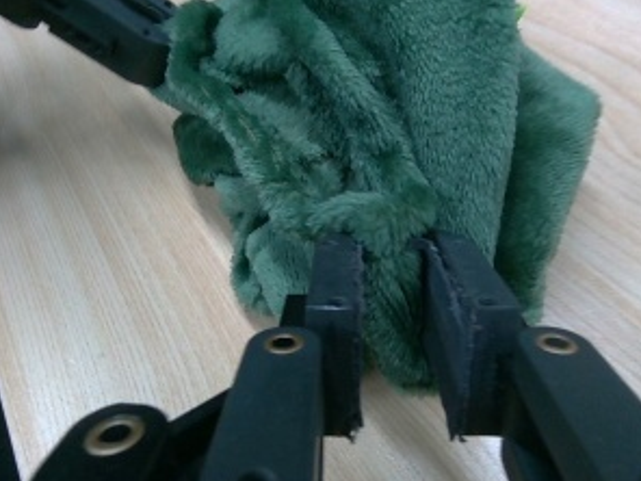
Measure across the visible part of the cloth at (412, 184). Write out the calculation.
Actual size ≈ 13.1 cm
Opposite edges: (195, 184), (579, 184)
Size in pixels = 579 − 195 = 384 px
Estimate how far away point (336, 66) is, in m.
0.129
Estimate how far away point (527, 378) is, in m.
0.065
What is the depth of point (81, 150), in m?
0.229
